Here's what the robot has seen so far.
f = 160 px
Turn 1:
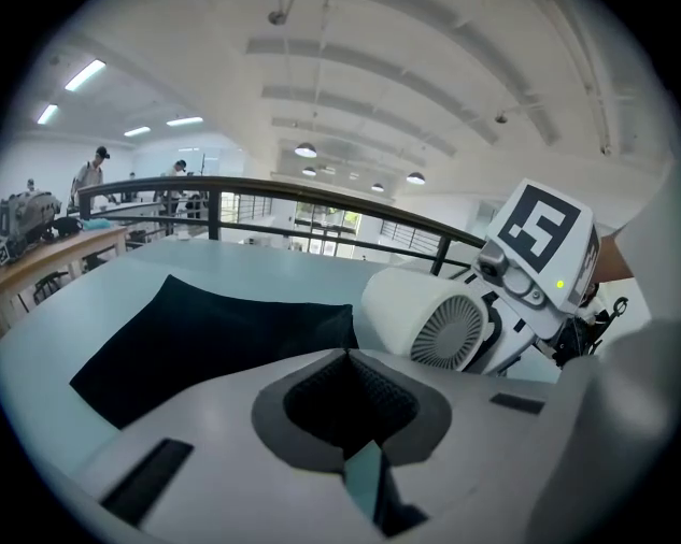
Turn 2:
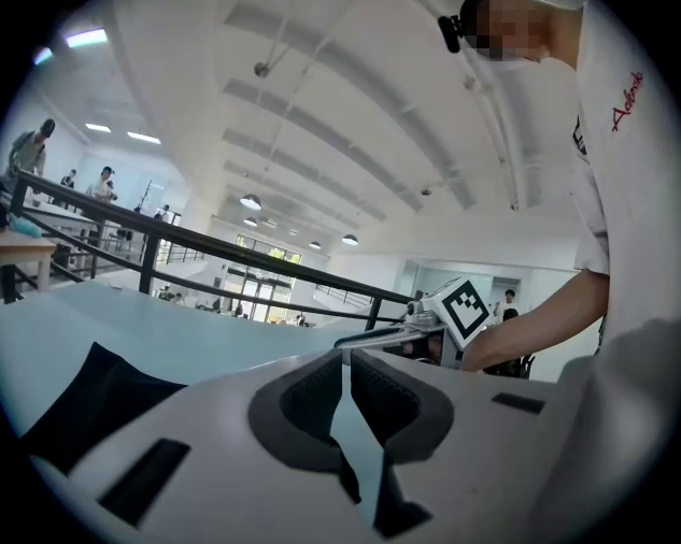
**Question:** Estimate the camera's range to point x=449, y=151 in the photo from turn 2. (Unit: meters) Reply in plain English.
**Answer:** Looks like 2.24 m.

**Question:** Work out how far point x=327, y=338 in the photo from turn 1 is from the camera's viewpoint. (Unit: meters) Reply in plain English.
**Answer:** Approximately 0.23 m.

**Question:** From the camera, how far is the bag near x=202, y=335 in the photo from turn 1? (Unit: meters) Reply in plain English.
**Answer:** Somewhere near 0.17 m.

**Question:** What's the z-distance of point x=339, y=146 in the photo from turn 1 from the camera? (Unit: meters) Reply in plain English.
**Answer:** 4.83 m, roughly.

